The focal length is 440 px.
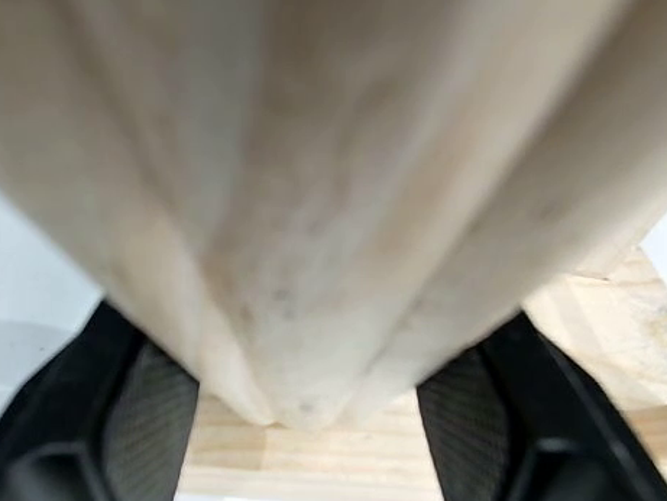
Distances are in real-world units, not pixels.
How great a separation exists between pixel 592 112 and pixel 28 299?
19.1cm

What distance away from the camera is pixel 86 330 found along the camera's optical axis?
0.061 m

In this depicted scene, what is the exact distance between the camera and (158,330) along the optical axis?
0.204ft

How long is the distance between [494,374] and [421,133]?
0.037 metres

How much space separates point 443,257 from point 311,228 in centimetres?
1.6

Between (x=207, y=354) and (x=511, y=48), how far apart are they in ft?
0.184

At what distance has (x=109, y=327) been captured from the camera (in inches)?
2.38

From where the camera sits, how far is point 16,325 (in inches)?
6.15

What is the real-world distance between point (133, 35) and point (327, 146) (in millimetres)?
22

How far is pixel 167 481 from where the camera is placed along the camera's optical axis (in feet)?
0.229

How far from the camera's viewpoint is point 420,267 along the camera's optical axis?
5.4 cm

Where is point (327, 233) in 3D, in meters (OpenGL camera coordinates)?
(-0.001, 0.002, -0.048)

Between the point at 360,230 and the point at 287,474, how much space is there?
0.109 metres

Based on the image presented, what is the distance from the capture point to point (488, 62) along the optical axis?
1.58 inches

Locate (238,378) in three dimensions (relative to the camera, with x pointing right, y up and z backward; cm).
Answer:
(-1.6, -2.2, -7.3)

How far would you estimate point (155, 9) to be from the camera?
41 millimetres

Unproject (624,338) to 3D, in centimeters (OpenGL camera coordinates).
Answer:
(11.9, -3.6, -19.6)

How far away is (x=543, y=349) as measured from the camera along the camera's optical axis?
65mm
